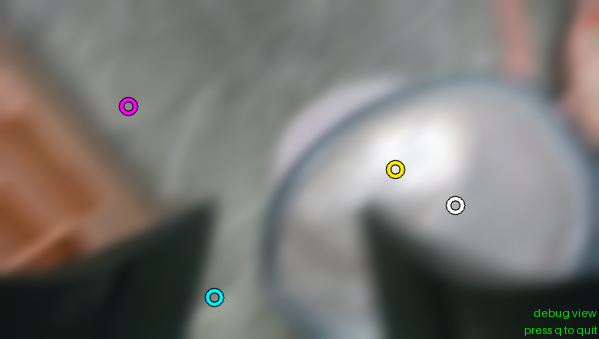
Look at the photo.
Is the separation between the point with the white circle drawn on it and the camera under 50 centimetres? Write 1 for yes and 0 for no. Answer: 1
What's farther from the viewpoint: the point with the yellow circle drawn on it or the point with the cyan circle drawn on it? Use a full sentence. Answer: Ranking the point with the yellow circle drawn on it and the point with the cyan circle drawn on it by depth, the farther comes out as the point with the cyan circle drawn on it.
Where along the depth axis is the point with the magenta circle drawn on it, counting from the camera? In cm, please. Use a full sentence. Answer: The range from the camera to the point with the magenta circle drawn on it is 23.5 centimetres.
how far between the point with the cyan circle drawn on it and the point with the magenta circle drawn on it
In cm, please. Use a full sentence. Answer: A string stretched from the point with the cyan circle drawn on it to the point with the magenta circle drawn on it would measure 17.6 centimetres.
